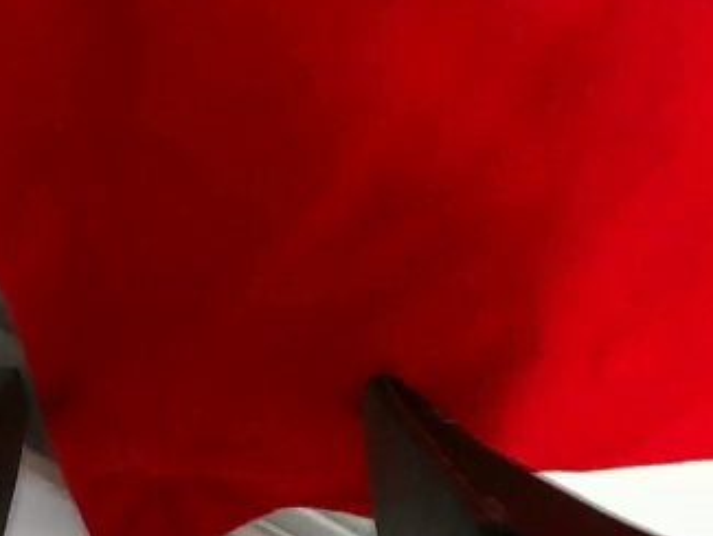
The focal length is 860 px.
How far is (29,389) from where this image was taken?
0.142m

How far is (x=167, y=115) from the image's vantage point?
0.117m

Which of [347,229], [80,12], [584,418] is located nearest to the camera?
[80,12]

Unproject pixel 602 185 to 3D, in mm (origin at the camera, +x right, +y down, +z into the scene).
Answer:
(34, -12, 129)

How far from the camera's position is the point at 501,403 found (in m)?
0.152

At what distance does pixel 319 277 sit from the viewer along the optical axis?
13.4 centimetres

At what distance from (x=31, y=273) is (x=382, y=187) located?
54 mm

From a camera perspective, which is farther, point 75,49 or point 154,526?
point 154,526

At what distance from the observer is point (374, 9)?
0.361 ft

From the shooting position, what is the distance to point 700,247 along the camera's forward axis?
137 mm

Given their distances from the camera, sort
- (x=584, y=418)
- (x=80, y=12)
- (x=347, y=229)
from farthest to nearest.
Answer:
(x=584, y=418) → (x=347, y=229) → (x=80, y=12)

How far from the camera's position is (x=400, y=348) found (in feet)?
0.472

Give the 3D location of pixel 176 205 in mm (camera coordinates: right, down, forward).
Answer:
(-27, -9, 126)

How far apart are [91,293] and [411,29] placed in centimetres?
6.2

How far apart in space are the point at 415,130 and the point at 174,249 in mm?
40

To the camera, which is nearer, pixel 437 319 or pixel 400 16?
pixel 400 16

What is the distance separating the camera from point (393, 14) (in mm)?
111

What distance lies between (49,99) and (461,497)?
0.074 meters

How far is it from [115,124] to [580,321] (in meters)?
0.079

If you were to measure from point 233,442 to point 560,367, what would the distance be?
5.7cm

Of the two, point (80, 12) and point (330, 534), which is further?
point (330, 534)

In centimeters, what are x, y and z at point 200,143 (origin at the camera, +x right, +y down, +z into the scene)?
(-2.2, -1.7, 12.0)

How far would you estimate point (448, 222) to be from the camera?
0.429 ft
